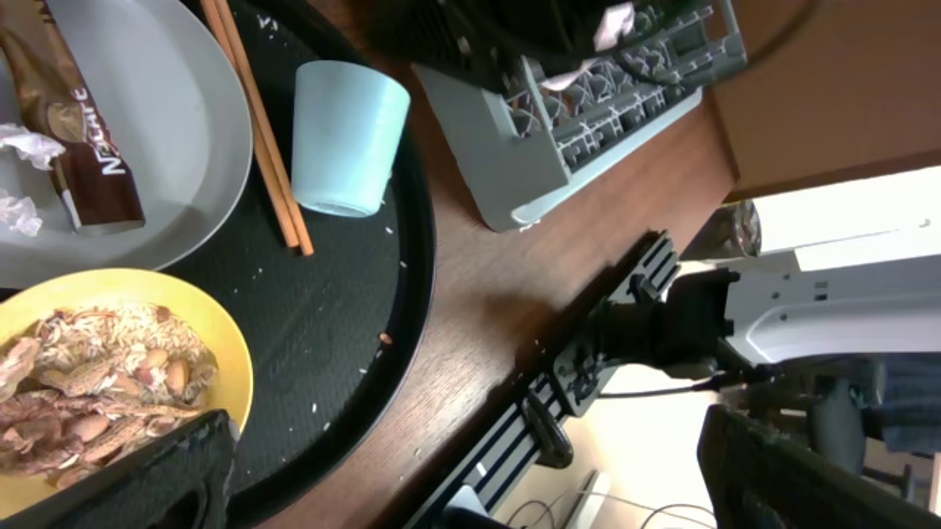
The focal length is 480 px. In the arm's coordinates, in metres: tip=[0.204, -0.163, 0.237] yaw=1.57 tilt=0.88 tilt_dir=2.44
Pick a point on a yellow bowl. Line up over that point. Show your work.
Yellow bowl: pixel (96, 287)
Where the gripper would land: (223, 376)
Offset right in the picture ≈ -0.063 m
Offset up in the picture ≈ 0.044 m
Picture right, in the arm's axes = (cos(yaw), sin(yaw)) = (cos(1.57), sin(1.57)) = (0.001, 1.000)
Picture up, in the arm's axes = (-sin(yaw), cos(yaw)) = (-1.000, 0.001)
Move = offset right × picture right + offset up × picture up = -0.063 × (0.001, 1.000) + 0.044 × (-1.000, 0.001) = (-0.044, -0.063) m
Target = tip + move = (0.204, -0.163) + (-0.044, -0.063) = (0.160, -0.226) m
Length of the move = √((-0.044)² + (-0.063)²) = 0.077 m
Already lined up (within 0.02 m)? 0.077 ≥ 0.02, so no
